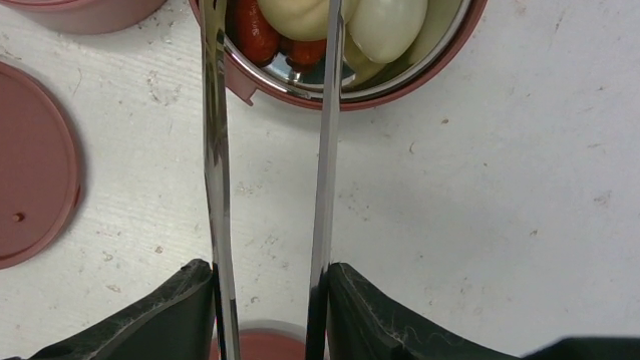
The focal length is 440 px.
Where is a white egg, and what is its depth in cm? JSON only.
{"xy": [384, 26], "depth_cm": 24.6}
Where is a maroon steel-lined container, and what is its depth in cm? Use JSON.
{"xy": [109, 7], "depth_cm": 24.4}
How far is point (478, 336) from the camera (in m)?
0.329
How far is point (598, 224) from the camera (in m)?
0.316
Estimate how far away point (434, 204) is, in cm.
31.1
